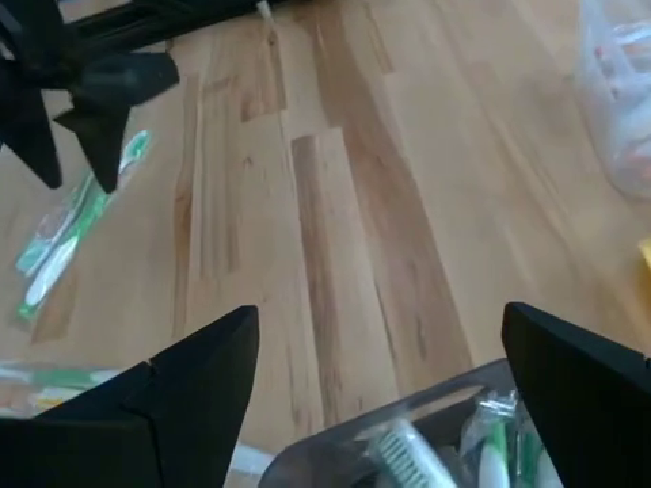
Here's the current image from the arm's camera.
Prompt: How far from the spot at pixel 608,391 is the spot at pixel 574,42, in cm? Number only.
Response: 37

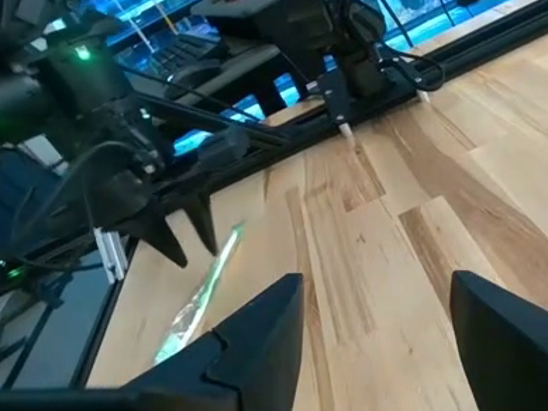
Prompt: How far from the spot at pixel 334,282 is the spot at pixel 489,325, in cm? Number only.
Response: 30

